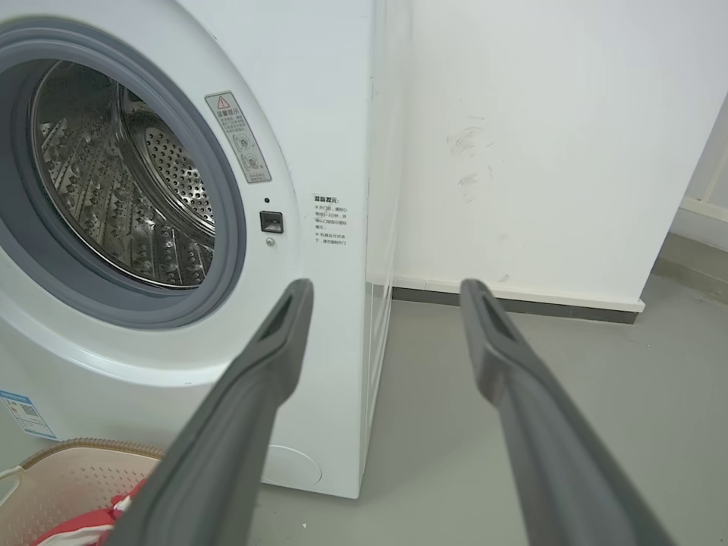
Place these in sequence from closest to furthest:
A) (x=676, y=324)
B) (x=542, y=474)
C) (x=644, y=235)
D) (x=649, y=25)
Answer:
(x=542, y=474), (x=649, y=25), (x=644, y=235), (x=676, y=324)

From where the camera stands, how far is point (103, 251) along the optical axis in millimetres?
572

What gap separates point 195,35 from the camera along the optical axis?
0.301m

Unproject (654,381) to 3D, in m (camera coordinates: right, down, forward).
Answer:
(0.671, 0.251, 0.827)

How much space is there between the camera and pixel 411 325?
3.320ft

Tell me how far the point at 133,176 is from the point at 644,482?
1.126m

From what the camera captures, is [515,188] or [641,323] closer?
[515,188]

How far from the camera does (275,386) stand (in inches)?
3.30

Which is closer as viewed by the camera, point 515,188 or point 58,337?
point 58,337

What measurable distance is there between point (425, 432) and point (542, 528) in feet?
2.355

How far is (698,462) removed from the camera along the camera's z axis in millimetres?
654

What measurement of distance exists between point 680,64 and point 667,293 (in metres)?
0.746

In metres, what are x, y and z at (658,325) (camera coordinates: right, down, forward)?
(0.826, 0.148, 1.004)

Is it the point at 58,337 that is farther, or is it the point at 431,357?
the point at 431,357

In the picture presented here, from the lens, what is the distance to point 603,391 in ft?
2.639

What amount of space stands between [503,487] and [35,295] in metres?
0.756

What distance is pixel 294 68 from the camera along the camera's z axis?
28.8 cm

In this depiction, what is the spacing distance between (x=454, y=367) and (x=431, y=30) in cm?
73.0

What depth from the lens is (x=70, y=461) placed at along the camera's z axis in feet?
1.743

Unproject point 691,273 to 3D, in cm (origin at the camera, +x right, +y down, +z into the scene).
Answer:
(108.3, 0.1, 117.2)

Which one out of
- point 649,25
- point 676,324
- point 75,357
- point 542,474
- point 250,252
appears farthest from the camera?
point 676,324

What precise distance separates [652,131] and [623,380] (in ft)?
1.831

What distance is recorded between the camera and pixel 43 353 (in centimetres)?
52.4
